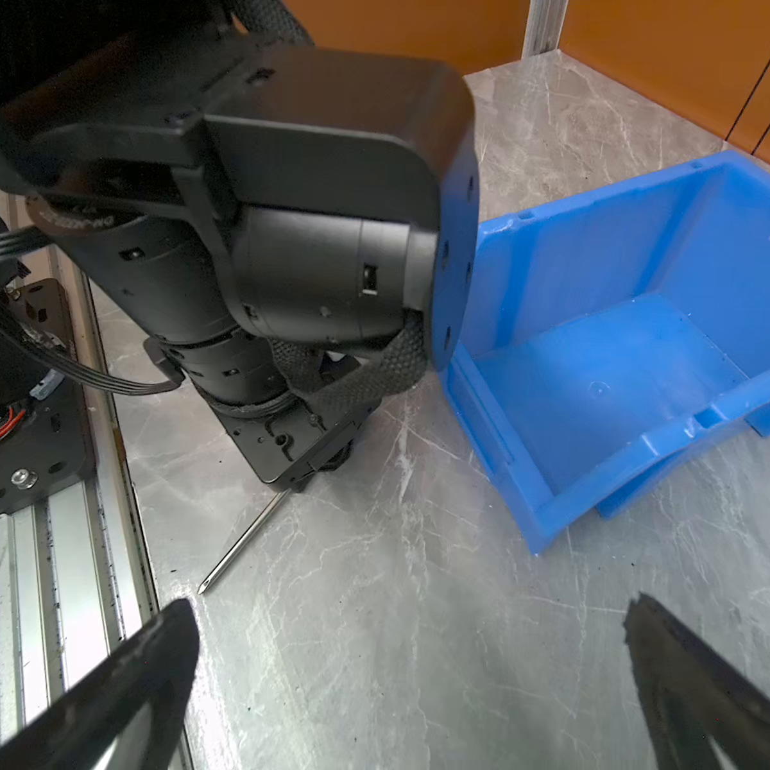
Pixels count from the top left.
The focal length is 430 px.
Input: For the fingers to point straight at the bin at (577, 267), how much horizontal and vertical travel is needed?
Output: It needs 123mm right and 11mm up.
Input: Along the gripper's pointing direction, would the shaft at (244, 539) lie beyond a 200mm advance?
Output: no
Input: What's the approach-axis offset to the bin at (577, 267) from the fingertips?
Output: Approx. 246mm.
Input: Which side of the fingers is the shaft at (244, 539) on, and how far over?
Output: About 97mm left.
